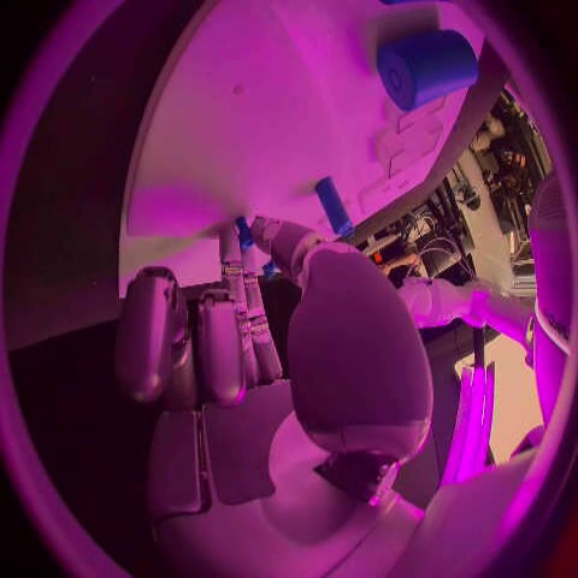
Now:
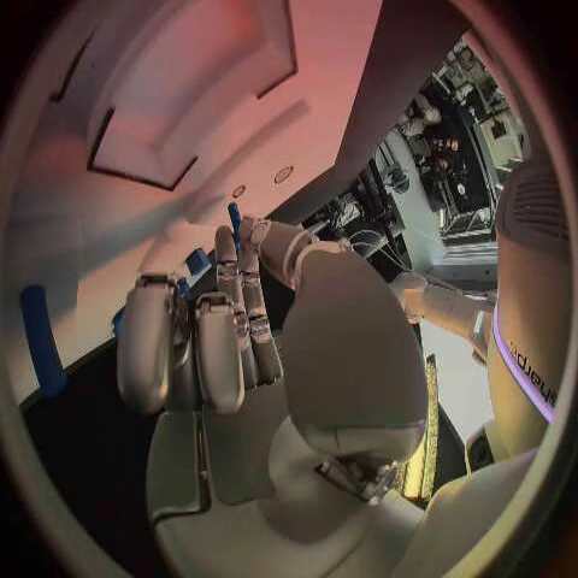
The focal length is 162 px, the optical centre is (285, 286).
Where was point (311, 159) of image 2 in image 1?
[415, 176]
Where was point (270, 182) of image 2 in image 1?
[396, 187]
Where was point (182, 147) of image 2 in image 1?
[400, 163]
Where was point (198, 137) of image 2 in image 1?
[403, 162]
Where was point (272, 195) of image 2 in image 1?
[390, 196]
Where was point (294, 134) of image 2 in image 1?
[415, 163]
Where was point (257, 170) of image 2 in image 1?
[397, 179]
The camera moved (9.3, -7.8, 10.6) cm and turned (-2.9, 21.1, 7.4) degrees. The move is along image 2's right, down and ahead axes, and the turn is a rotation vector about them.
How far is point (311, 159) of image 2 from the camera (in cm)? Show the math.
In image 1: (415, 176)
Lens distortion: too large to triangulate
Depth ≈ 16.4 cm
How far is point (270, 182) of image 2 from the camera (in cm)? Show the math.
In image 1: (396, 187)
Lens distortion: too large to triangulate
Depth ≈ 14.9 cm
